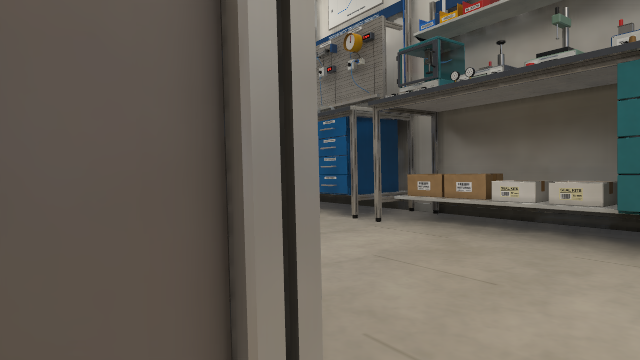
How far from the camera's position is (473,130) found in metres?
2.97

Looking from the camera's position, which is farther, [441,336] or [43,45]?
[441,336]

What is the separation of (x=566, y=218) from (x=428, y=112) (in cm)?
125.0

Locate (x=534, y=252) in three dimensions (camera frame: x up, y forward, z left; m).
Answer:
(-0.327, 1.726, -0.967)

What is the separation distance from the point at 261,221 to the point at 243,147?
0.03 metres

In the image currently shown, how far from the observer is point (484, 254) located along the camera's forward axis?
1.71 metres

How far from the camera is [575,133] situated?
2401mm

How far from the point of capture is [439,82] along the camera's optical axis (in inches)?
101.63

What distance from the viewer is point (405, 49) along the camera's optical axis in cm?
280.3

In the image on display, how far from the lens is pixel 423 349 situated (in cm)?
84.0

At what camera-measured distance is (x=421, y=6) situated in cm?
332.1

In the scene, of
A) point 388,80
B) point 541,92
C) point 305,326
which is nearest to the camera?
point 305,326

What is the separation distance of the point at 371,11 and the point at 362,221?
2220 millimetres

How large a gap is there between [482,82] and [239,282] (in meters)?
2.21

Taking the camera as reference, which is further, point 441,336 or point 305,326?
point 441,336

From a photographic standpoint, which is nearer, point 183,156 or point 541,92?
point 183,156

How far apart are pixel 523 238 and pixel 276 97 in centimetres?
220.9

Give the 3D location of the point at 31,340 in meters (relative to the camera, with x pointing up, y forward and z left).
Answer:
(-0.056, 0.133, 0.100)

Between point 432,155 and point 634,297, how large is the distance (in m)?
2.15

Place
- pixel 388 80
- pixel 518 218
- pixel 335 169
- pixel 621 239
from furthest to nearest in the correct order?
pixel 388 80 → pixel 335 169 → pixel 518 218 → pixel 621 239

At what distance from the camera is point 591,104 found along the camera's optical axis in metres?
2.33

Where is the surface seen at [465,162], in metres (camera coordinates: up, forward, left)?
(0.139, 3.032, -1.152)

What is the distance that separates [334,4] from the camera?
4.26 m
